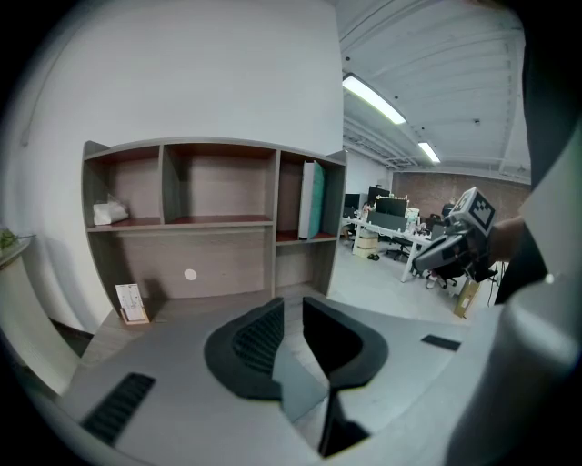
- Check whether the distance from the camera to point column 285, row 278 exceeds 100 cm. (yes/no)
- No.
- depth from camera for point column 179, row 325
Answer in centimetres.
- 33.1 cm.
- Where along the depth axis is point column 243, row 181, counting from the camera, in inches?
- 17.9 in.
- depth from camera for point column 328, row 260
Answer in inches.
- 22.3 in.
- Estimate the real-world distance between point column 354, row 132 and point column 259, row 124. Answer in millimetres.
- 3324 mm.
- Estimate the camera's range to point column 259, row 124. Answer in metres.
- 0.406 m.
